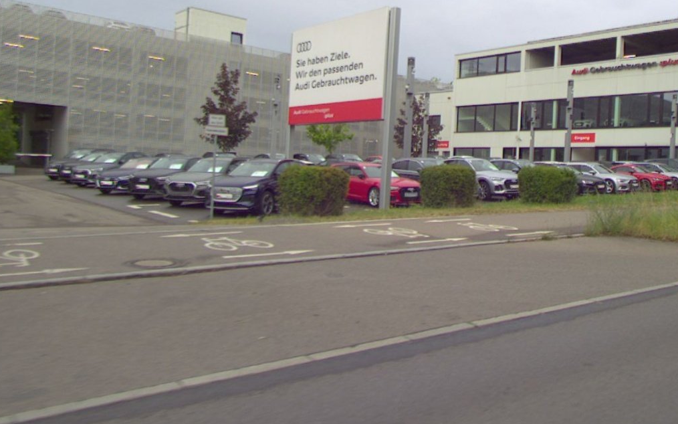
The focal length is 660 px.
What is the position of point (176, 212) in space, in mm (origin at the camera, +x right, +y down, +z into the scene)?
(-4710, -20, 20020)

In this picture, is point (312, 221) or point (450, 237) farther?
point (312, 221)

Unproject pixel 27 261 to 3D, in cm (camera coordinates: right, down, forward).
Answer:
(-379, 56, 860)

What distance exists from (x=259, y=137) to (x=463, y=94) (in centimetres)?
2057

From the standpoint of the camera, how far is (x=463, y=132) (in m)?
63.8

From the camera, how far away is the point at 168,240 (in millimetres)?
10519

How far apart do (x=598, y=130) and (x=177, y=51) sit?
37524 mm

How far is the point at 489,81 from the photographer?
61.2 metres

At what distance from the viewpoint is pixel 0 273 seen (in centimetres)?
780

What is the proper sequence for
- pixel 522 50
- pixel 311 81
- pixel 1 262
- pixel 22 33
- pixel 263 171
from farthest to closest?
pixel 522 50 → pixel 22 33 → pixel 311 81 → pixel 263 171 → pixel 1 262

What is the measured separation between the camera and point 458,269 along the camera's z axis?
9154 mm

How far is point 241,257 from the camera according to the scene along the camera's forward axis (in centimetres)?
916

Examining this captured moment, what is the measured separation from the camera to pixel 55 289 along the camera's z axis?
7.33 m

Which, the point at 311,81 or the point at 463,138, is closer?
the point at 311,81

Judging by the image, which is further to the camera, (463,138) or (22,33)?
(463,138)

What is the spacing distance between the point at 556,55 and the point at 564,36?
1.71 meters

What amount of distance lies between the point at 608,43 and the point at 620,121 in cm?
912

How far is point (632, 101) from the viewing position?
6173cm

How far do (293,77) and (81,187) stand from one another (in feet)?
36.6

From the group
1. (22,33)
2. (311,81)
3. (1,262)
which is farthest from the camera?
(22,33)

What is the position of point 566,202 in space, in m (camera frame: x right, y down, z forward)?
(6.98, -0.26, 19.80)

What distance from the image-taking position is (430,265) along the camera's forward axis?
9364mm

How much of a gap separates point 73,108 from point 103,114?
236 centimetres
